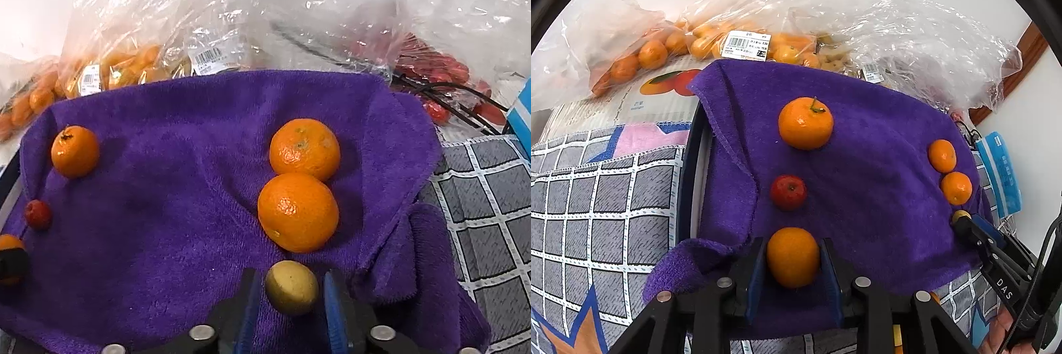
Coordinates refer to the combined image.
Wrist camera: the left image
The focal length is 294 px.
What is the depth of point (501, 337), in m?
0.116
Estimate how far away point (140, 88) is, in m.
0.211
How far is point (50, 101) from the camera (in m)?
0.282
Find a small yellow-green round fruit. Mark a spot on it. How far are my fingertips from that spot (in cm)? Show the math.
Where the fingertips would meet: at (294, 284), depth ≈ 12.9 cm
Small yellow-green round fruit: at (291, 287), depth ≈ 11.2 cm
Forward = object depth - fingertip depth = 11.2 - 12.9 = -1.7 cm
Right of the fingertips ≈ -0.1 cm
Down from the fingertips ≈ -0.4 cm
Straight-line distance = √(forward² + right² + down²) = √((-1.7)² + (-0.1)² + (-0.4)²) = 1.7 cm
